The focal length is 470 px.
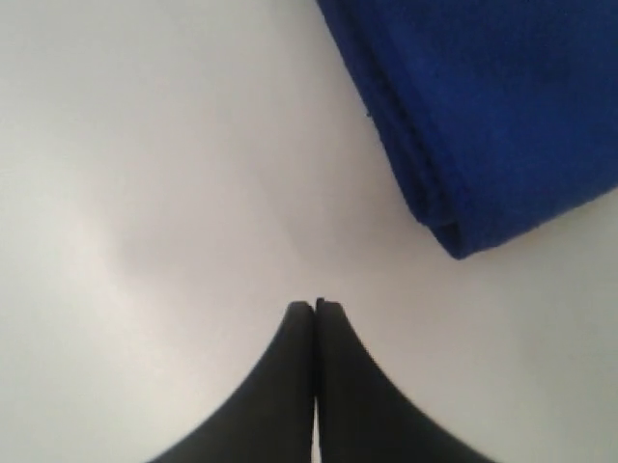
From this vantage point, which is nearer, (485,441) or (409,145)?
(409,145)

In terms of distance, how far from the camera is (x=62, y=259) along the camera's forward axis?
149 millimetres

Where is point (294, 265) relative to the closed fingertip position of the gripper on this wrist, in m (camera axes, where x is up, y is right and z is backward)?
(0.013, -0.006, -0.038)

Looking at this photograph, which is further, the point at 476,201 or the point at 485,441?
the point at 485,441

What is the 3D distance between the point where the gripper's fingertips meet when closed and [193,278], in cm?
5.3

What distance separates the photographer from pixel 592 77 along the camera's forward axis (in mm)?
142

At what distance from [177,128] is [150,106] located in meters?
0.010

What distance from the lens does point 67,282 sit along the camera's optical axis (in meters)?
0.150

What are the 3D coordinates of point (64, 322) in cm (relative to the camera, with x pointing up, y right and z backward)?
(-3.6, -7.7, -15.2)

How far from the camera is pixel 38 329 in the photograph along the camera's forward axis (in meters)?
0.151

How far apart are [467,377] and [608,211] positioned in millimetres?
76

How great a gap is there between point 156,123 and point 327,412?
0.105 metres

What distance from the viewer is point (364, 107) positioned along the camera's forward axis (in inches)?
5.98

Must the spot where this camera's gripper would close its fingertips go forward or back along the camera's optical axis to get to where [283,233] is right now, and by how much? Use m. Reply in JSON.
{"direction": "forward", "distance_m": 0.036}

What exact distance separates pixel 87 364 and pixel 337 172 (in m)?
0.102

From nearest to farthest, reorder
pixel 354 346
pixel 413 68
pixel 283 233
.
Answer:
pixel 354 346
pixel 413 68
pixel 283 233

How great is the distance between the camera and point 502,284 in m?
0.166

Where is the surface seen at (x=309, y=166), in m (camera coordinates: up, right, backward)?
(0.014, 0.001, -0.153)

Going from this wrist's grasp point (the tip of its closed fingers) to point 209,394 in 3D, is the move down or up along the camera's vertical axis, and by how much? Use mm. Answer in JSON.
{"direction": "down", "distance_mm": 31}

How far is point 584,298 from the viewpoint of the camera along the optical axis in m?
0.169

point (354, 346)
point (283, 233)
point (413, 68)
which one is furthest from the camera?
point (283, 233)

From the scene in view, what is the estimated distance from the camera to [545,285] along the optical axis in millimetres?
167

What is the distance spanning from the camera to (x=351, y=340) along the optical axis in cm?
9.4

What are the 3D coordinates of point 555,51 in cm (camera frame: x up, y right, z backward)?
(4.6, 7.2, -14.0)

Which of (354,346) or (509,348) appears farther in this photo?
(509,348)

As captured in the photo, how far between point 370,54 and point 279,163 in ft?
0.141

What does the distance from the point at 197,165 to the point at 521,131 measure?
9.8cm
